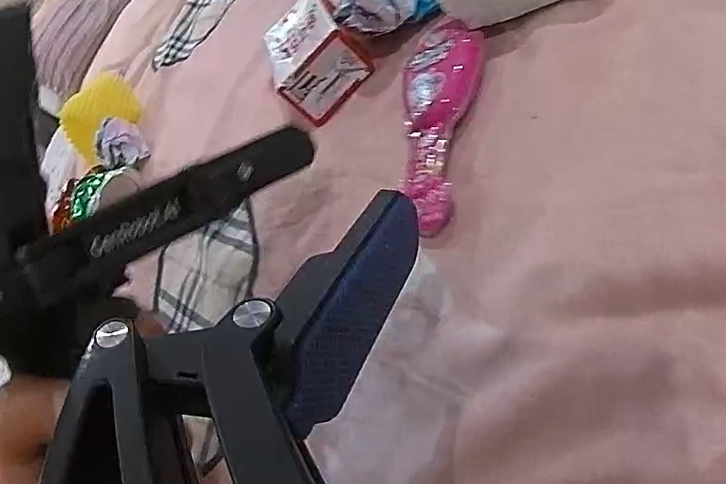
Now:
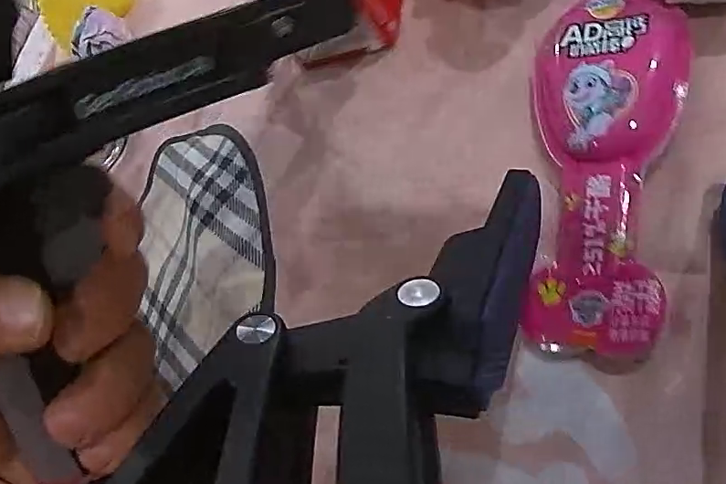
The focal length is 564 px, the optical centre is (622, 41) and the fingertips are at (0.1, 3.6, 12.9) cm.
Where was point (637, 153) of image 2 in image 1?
[445, 118]
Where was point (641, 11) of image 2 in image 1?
[453, 36]
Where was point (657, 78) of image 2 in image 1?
[460, 73]
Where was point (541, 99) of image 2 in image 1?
[404, 100]
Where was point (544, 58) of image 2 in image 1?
[403, 76]
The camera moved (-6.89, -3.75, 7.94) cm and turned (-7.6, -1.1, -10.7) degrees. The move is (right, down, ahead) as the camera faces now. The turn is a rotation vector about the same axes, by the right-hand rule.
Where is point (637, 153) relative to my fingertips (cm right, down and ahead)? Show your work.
In image 1: (445, 118)
Lens distortion: small
With the camera's turn undone = (445, 118) rotated by (7.6, 1.1, 10.7) degrees = (454, 10)
Parallax in x = 454 − 637 = -183 px
Pixels from centre = 454 − 622 = -168 px
Depth = (focal length × move right − pixels from centre × move ahead) / parallax = (564 × (-6.89) − (-168) × 7.94) / (-183) = (-3885.96 − (-1333.92)) / (-183) = -2552.04 / (-183) = 13.9 cm
Right of the camera = (x − centre x) × depth / focal length = (637 − 622) × 13.9 / 564 = 0.4 cm
Down from the camera = (y − centre y) × depth / focal length = (153 − 41) × 13.9 / 564 = 2.8 cm
Offset = (right, down, depth) − fingertips = (0.4, 2.8, 13.9) − (0.1, 3.6, 12.9) = (0.3, -0.8, 1.0) cm
Between the fingers? maybe
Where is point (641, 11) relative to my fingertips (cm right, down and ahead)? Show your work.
In image 1: (453, 36)
Lens distortion: small
With the camera's turn undone = (453, 36) rotated by (7.6, 1.1, 10.7) degrees = (473, -69)
Parallax in x = 473 − 641 = -168 px
Pixels from centre = 473 − 622 = -149 px
Depth = (focal length × move right − pixels from centre × move ahead) / parallax = (564 × (-6.89) − (-149) × 7.94) / (-168) = (-3885.96 − (-1183.06)) / (-168) = -2702.9 / (-168) = 16.1 cm
Right of the camera = (x − centre x) × depth / focal length = (641 − 622) × 16.1 / 564 = 0.5 cm
Down from the camera = (y − centre y) × depth / focal length = (11 − 41) × 16.1 / 564 = -0.9 cm
Offset = (right, down, depth) − fingertips = (0.5, -0.9, 16.1) − (0.1, 3.6, 12.9) = (0.4, -4.5, 3.2) cm
Between the fingers? no
